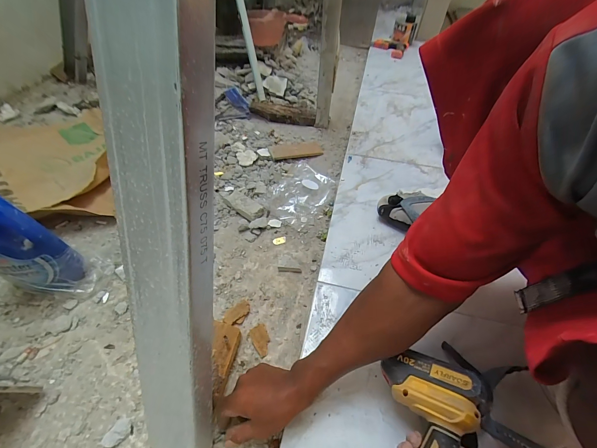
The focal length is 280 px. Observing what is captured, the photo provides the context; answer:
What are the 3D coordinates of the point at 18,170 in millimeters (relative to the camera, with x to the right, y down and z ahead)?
(-649, -124, 642)

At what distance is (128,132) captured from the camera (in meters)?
0.20

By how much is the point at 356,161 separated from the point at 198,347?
59.1 centimetres

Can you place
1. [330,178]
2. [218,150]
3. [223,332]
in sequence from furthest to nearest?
[218,150] > [330,178] > [223,332]

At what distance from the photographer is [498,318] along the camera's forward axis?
1.553 ft

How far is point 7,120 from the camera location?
90.0 cm

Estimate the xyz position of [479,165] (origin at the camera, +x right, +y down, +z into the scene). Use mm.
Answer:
(155, -50, 237)

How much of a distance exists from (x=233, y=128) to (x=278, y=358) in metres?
0.65

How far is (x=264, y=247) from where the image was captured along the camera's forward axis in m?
0.59

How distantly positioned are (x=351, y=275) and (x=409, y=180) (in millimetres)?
317

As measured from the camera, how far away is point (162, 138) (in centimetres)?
18.6

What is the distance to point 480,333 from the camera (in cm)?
45.9

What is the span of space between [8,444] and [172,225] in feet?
1.49

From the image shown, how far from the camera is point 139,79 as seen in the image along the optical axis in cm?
17.6

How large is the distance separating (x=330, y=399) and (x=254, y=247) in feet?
1.02

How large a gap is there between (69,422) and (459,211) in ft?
1.88

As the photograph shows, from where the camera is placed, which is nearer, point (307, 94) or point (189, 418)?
point (189, 418)

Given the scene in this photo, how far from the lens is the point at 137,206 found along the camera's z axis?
218mm

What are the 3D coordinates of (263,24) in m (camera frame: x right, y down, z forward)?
(-0.129, -0.723, 1.004)

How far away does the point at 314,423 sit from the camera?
1.263 feet

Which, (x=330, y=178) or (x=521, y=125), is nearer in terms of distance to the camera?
(x=521, y=125)

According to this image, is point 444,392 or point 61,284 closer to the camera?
point 444,392

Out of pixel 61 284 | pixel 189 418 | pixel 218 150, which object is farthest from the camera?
pixel 218 150
